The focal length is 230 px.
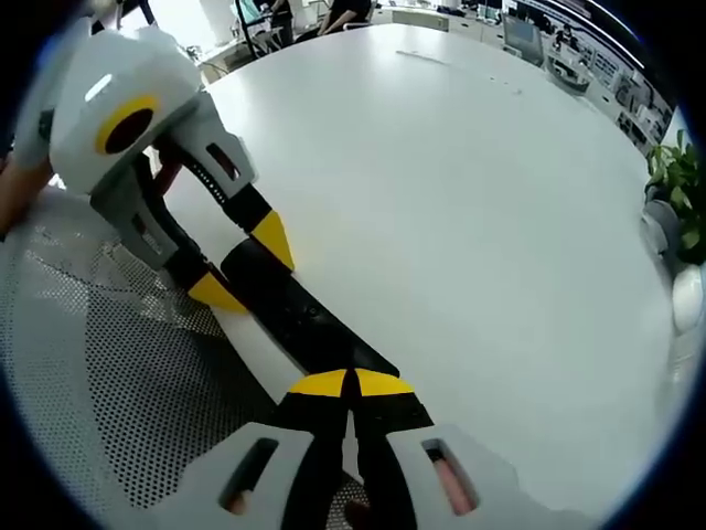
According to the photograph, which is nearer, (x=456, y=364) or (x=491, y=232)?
(x=456, y=364)

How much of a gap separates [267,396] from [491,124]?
38.2 centimetres

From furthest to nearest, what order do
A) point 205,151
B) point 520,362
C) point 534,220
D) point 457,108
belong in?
point 457,108 > point 534,220 > point 520,362 > point 205,151

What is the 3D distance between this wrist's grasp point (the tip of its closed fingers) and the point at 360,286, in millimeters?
52

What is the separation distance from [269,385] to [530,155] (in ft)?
1.170

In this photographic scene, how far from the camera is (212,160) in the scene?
0.105 m

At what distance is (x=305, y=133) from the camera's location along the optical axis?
0.800 ft

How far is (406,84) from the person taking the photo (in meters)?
0.282

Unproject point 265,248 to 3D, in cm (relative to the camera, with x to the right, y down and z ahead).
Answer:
(-5.9, -1.2, 15.4)

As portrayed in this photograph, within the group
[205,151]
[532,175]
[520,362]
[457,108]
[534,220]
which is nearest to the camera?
[205,151]

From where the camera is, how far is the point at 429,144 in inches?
8.38

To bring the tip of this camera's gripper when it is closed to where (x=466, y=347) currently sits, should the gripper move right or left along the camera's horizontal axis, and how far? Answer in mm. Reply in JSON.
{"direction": "right", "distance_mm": 65}

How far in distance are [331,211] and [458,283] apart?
0.114 meters

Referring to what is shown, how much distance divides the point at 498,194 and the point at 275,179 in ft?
0.713

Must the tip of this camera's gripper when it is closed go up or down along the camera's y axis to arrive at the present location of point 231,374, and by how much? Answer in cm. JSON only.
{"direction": "down", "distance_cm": 2.4}

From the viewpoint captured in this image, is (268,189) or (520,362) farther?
(268,189)

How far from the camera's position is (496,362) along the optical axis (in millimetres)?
126

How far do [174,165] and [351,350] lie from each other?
15.9 cm

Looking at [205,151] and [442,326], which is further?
[442,326]

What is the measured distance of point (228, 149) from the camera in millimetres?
110

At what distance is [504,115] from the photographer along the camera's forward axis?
9.29 inches

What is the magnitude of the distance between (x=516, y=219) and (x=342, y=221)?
15.6cm

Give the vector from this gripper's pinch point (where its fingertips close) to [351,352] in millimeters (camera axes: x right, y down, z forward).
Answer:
(-11, -2, 7)

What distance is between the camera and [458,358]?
0.132m

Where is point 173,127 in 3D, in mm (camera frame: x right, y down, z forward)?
(-93, -72, 78)

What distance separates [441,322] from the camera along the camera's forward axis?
0.469 feet

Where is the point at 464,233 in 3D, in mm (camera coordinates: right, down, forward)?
(90, -25, 167)
